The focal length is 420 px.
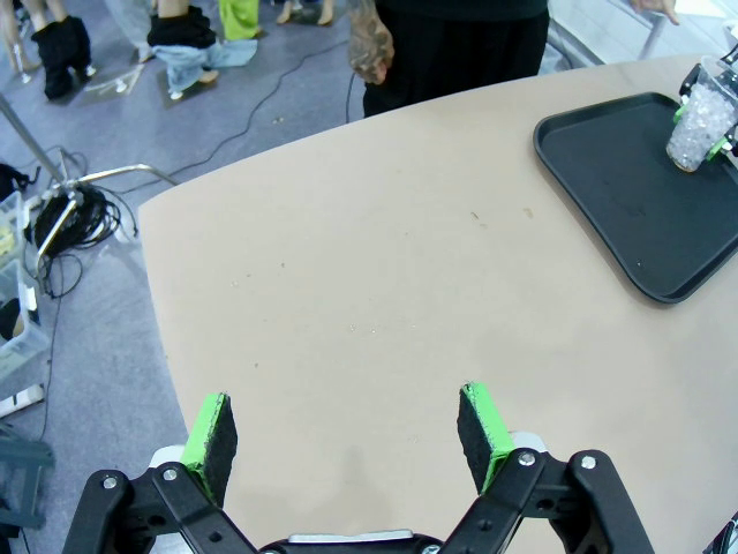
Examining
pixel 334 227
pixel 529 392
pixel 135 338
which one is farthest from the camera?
pixel 135 338

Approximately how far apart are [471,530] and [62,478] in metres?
1.555

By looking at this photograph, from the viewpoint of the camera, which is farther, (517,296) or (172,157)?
(172,157)

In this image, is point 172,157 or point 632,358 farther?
point 172,157

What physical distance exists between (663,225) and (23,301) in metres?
1.743

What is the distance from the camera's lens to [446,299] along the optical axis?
0.357 m

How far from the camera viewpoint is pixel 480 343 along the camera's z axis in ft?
1.113

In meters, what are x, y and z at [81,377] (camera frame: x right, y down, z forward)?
(-0.999, 0.331, 1.188)

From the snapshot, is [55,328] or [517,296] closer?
[517,296]

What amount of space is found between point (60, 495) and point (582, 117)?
1704mm

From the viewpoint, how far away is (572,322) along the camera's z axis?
0.345 metres

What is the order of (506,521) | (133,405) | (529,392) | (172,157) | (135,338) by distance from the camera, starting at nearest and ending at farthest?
(506,521) < (529,392) < (133,405) < (135,338) < (172,157)

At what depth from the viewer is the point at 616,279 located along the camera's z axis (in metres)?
0.363

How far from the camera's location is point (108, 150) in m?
1.626

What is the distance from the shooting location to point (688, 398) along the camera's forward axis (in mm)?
309

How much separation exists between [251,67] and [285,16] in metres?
0.507

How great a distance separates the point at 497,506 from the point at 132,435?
1368 millimetres

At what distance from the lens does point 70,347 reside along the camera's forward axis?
123.1 cm

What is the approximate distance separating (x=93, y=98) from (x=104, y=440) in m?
1.818

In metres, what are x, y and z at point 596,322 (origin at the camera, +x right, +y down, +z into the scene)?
(0.210, 0.037, 0.345)

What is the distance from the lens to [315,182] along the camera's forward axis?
16.16 inches

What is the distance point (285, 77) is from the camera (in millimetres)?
1800

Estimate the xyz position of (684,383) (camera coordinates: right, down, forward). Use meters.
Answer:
(0.307, 0.098, 0.315)
